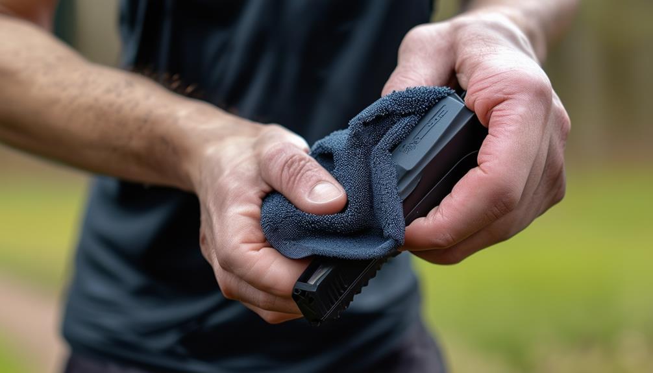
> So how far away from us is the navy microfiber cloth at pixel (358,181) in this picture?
Looks like 48.9 centimetres.
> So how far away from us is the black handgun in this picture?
Looks like 49.4 centimetres.
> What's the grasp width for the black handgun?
Something like 3.2 centimetres.
